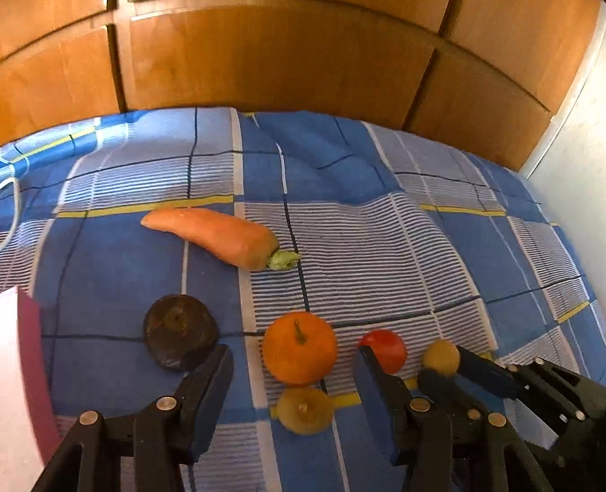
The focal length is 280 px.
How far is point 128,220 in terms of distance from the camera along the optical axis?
18.0 cm

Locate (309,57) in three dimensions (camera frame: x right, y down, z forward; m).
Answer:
(0.010, -0.223, 0.267)

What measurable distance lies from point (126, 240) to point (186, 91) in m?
0.200

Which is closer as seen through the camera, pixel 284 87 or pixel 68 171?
pixel 68 171

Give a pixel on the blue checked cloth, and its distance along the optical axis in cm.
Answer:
(339, 244), 20.5 cm

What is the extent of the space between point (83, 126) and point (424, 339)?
0.414 metres

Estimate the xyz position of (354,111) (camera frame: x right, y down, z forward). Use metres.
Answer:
(0.070, -0.184, 0.336)

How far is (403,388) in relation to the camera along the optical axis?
0.081 metres

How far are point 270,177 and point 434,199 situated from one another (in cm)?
17.3

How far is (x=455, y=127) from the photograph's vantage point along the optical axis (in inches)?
14.84

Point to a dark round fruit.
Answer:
(180, 332)

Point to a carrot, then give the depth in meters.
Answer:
(216,237), 0.167 meters

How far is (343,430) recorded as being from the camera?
0.407 feet

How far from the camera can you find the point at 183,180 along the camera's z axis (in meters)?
0.207

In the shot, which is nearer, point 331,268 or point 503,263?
point 331,268

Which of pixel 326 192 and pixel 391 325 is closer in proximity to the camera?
pixel 391 325

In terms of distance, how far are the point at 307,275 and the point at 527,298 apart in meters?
0.244

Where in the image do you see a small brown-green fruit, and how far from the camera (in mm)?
(304, 410), 112 mm

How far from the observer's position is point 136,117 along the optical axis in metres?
0.256

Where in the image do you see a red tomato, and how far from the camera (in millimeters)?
(384, 349), 138 millimeters

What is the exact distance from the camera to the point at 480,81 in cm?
30.6

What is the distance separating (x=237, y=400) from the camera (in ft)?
0.411
